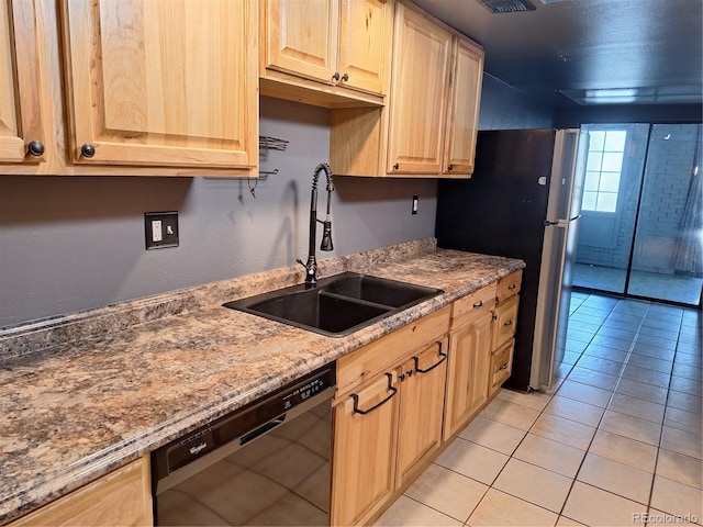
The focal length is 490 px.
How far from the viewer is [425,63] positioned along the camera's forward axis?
226cm

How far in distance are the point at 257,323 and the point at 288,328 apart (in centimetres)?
12

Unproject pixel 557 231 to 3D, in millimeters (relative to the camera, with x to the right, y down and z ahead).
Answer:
(1231, -194, 2898)

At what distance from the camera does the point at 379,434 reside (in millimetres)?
1743

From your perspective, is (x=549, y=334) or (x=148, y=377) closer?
(x=148, y=377)

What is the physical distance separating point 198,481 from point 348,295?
4.37 feet

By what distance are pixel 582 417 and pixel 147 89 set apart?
2819 mm

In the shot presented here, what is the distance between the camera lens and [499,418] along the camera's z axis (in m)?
2.80

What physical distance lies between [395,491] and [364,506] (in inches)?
9.8

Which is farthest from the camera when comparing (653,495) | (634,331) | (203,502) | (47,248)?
(634,331)

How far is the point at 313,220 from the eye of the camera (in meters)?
2.06

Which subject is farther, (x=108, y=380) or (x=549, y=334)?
(x=549, y=334)

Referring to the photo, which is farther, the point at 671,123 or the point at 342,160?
the point at 671,123

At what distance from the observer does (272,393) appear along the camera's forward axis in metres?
1.22

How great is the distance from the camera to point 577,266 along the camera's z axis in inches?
246

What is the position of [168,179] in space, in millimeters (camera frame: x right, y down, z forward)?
(-610, -280, 1618)

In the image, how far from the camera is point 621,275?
589 cm

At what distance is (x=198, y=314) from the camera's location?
168cm

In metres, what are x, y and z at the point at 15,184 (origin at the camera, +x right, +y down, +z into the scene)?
(-0.86, -0.20, 1.24)

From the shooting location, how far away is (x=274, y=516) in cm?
129

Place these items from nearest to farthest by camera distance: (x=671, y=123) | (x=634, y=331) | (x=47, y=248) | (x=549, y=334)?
1. (x=47, y=248)
2. (x=549, y=334)
3. (x=634, y=331)
4. (x=671, y=123)

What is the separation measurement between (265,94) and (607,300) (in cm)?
508

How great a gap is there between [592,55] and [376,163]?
1868mm
